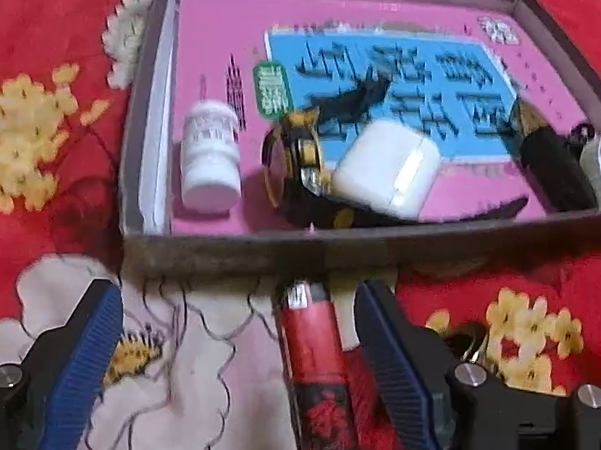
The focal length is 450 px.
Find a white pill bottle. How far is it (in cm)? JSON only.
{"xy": [211, 158], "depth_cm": 18.7}
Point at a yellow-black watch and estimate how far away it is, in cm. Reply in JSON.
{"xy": [305, 163], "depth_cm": 16.8}
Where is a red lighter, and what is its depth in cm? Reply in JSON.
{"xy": [314, 377], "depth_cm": 15.6}
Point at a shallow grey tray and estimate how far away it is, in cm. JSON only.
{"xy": [216, 247], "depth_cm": 16.4}
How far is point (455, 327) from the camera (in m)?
0.17
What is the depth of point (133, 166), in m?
0.19
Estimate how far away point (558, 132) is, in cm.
24.0
